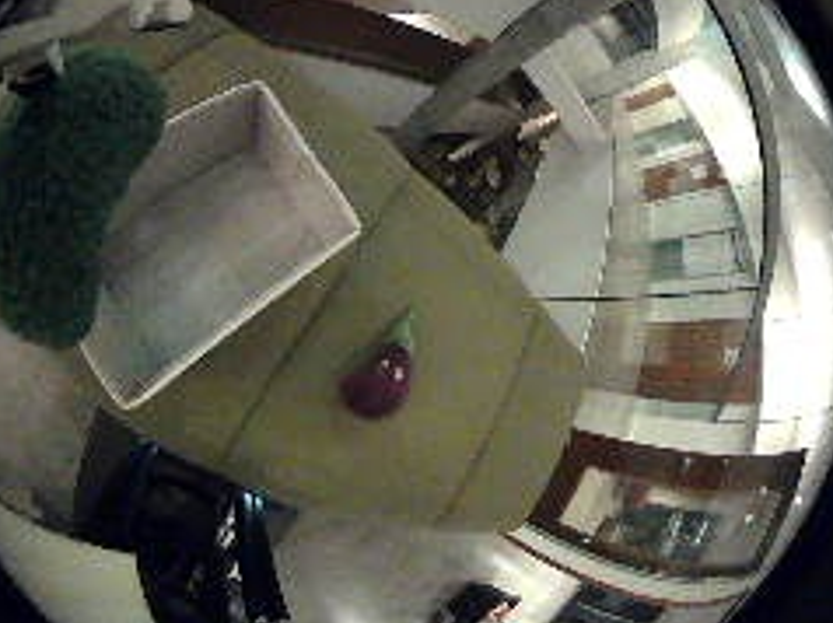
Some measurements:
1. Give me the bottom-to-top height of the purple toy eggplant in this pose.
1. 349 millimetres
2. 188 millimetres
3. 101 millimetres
3.
